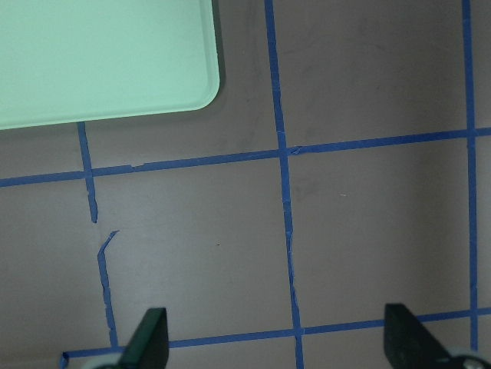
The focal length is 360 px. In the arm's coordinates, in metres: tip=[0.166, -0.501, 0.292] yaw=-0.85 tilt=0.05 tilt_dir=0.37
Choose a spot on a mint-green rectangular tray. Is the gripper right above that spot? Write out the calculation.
Mint-green rectangular tray: pixel (100, 62)
Spot straight below the gripper: (255, 217)
Offset right in the picture ≈ -0.179 m
Offset up in the picture ≈ 0.193 m
Picture right, in the arm's axes = (cos(yaw), sin(yaw)) = (cos(-0.85), sin(-0.85)) = (0.660, -0.751)
Picture up, in the arm's axes = (-sin(yaw), cos(yaw)) = (0.751, 0.660)
Move = offset right × picture right + offset up × picture up = -0.179 × (0.660, -0.751) + 0.193 × (0.751, 0.660) = (0.027, 0.262) m
Goal = tip + move = (0.166, -0.501) + (0.027, 0.262) = (0.193, -0.239) m
Length of the move = √(0.027² + 0.262²) = 0.263 m
Lined up (within 0.02 m)? 0.263 ≥ 0.02, so no
